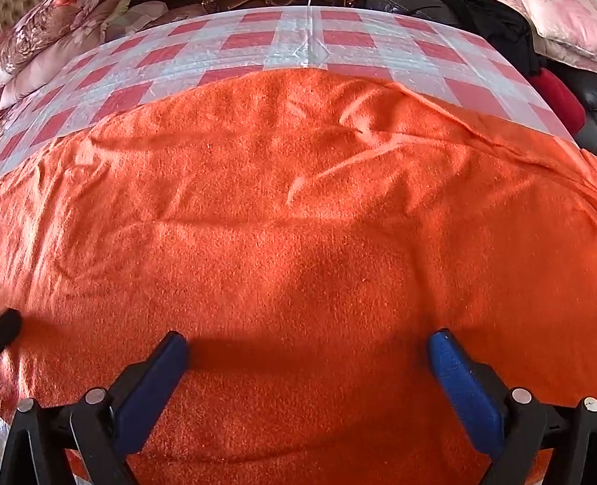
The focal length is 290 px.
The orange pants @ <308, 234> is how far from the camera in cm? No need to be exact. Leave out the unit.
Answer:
12
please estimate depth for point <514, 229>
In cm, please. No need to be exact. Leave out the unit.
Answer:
12
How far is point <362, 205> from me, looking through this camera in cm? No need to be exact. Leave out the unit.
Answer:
13
